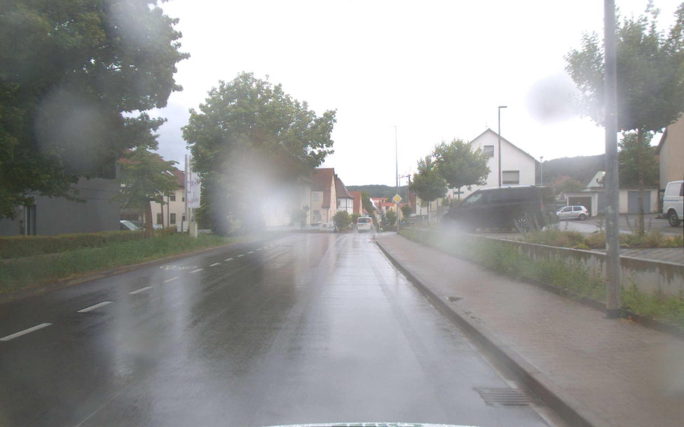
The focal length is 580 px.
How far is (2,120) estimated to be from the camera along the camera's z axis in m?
8.72

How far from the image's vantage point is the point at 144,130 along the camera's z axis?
14.1 meters

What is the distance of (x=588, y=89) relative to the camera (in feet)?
43.2

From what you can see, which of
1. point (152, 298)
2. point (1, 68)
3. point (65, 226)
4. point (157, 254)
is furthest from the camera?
point (65, 226)

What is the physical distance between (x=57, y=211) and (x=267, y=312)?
2140cm

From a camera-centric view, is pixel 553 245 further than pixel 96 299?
Yes

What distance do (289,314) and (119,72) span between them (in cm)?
602

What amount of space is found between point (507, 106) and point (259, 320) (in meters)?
23.1

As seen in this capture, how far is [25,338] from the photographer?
7008mm

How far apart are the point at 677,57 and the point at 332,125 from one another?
110 ft

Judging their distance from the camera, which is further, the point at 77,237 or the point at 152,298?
the point at 77,237

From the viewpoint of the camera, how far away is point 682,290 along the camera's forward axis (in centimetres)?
733

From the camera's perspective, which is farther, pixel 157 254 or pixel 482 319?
pixel 157 254

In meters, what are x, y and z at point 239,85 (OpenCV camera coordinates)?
(-7.33, -8.09, 39.14)

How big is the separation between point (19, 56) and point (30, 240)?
49.1 feet

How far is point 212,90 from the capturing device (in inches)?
1602

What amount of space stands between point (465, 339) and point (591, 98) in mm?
7384

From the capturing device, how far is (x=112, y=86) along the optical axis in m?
11.9

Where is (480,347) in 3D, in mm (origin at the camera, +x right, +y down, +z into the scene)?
(1578, 1563, 6839)

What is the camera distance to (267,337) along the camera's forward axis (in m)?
7.13

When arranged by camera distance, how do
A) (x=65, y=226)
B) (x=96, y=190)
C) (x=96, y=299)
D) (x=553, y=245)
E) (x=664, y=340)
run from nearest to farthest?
(x=664, y=340) → (x=96, y=299) → (x=553, y=245) → (x=65, y=226) → (x=96, y=190)

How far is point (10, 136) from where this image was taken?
9.01m

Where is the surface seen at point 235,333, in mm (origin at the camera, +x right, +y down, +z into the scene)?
(-1442, 1520, 7386)
